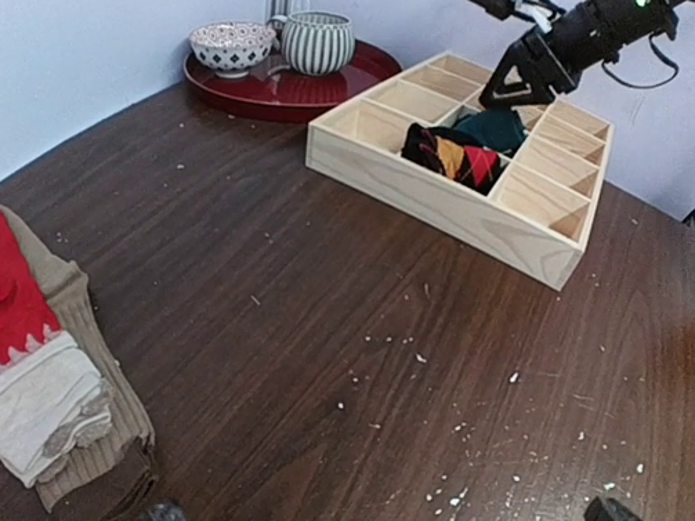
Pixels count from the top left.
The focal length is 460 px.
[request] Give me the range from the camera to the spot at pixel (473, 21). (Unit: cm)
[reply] I'd say 59.3 centimeters.
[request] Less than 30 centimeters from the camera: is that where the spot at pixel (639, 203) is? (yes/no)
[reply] No
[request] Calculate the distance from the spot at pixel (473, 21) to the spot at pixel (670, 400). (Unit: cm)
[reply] I get 54.9 centimeters.
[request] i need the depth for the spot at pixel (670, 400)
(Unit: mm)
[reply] Estimated at 300 millimeters.
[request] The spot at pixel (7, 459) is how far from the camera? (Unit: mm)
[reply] It's 199 millimeters away.
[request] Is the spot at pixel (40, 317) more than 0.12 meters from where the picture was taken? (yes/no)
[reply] Yes
